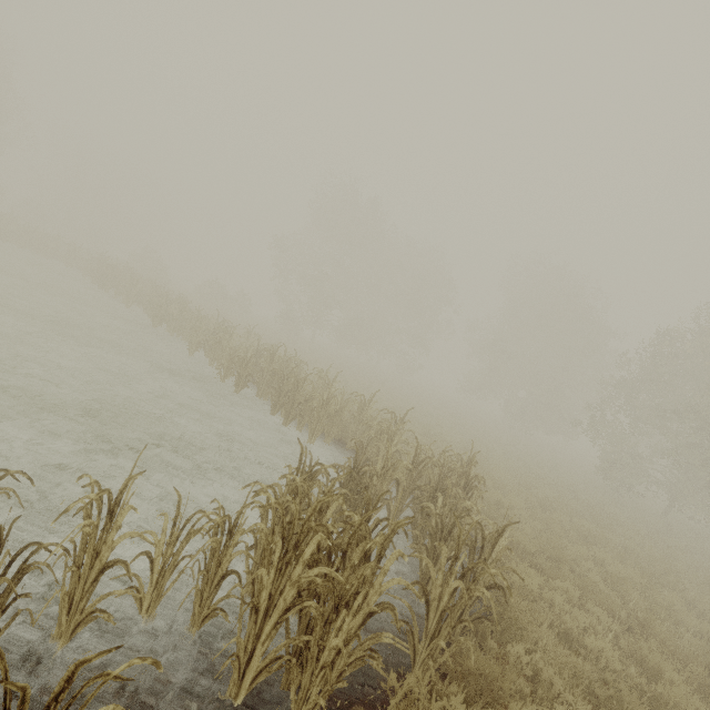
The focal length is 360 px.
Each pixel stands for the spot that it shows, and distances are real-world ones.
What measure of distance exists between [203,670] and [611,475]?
2288 cm

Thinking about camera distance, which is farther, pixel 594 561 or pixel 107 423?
pixel 594 561

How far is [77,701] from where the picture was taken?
2816 millimetres

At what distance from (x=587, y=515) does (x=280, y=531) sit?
13938 millimetres

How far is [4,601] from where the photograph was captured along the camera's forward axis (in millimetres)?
2717

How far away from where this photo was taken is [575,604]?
6.87 metres

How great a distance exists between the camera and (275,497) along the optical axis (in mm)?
4340

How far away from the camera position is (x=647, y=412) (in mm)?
20016

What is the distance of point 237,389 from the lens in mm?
12273

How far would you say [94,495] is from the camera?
2816mm

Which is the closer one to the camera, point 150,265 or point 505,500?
point 505,500

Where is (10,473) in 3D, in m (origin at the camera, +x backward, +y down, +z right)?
(-3.32, 1.11, -3.23)

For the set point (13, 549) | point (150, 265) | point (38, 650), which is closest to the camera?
point (38, 650)

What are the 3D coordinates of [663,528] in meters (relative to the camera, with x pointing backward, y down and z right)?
(-16.91, 8.27, 14.71)

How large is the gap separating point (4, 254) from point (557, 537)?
30724mm

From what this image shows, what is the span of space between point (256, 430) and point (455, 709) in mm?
7617

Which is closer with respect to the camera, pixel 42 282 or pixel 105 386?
pixel 105 386

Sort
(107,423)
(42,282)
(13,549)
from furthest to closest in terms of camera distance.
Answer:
(42,282), (107,423), (13,549)

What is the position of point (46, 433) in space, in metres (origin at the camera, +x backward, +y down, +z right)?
(-6.38, 1.41, -5.55)
